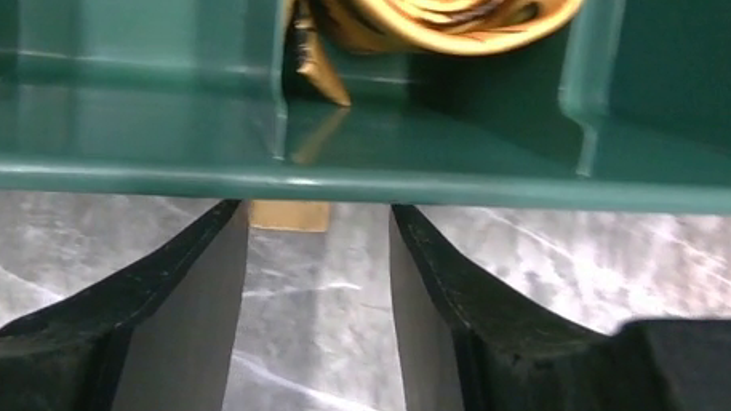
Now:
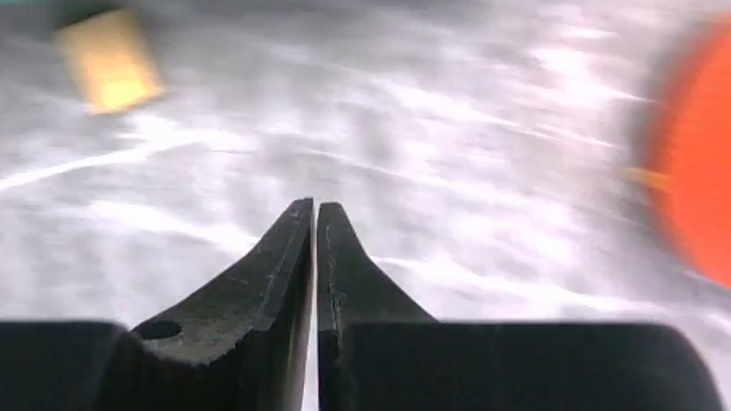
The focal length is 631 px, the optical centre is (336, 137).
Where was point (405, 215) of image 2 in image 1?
out of view
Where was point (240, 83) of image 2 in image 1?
hidden
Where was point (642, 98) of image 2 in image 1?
out of view
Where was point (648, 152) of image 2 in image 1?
out of view
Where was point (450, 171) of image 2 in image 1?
hidden
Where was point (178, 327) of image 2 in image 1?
on the gripper
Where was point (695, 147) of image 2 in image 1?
out of view
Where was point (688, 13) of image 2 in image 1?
out of view
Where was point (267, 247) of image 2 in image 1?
on the gripper
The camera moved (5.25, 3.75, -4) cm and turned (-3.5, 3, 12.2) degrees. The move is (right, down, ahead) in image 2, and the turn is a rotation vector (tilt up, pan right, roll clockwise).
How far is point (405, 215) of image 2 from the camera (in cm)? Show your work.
Match in image 1: out of view, so can't triangulate
Depth by eye ≈ 28.5 cm
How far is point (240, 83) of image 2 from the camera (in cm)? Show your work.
Match in image 1: hidden, so can't triangulate
Depth by eye ≈ 25.0 cm
